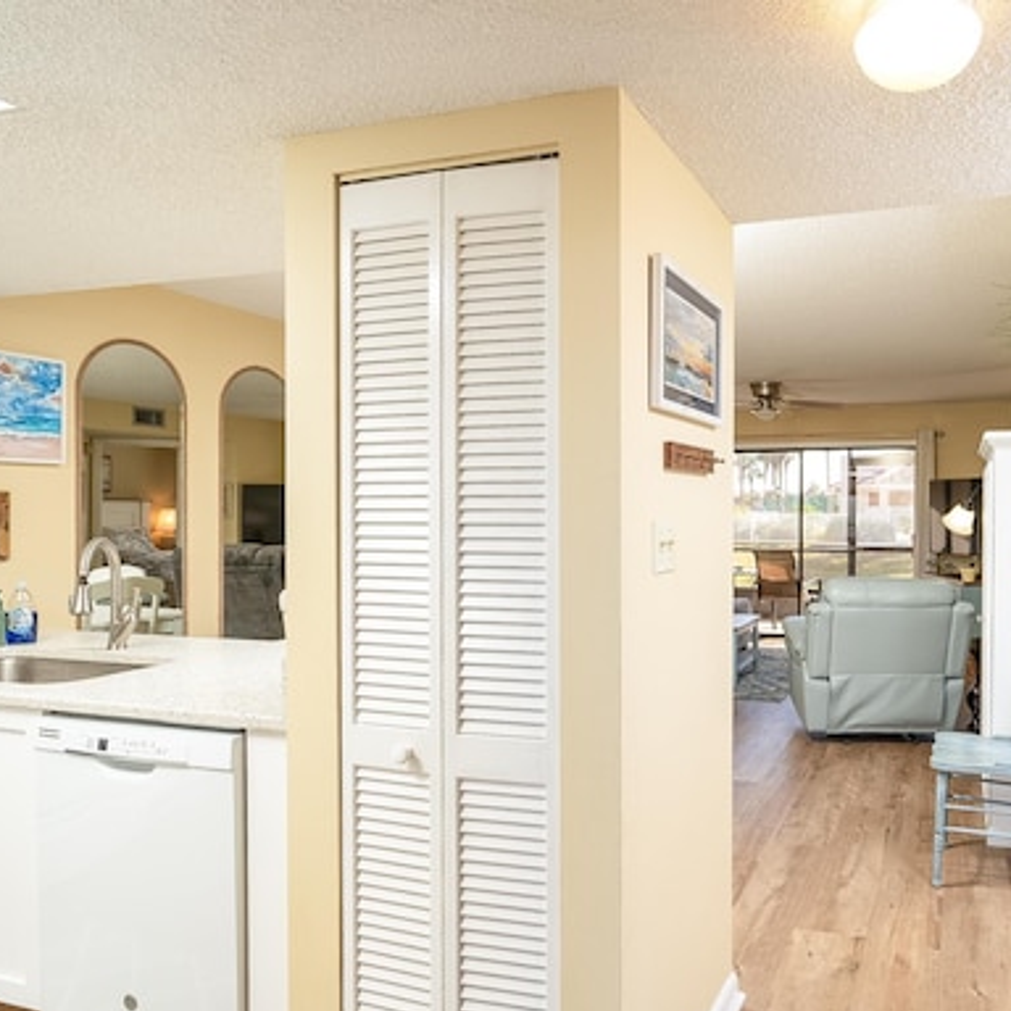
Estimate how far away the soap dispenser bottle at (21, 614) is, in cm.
336.5
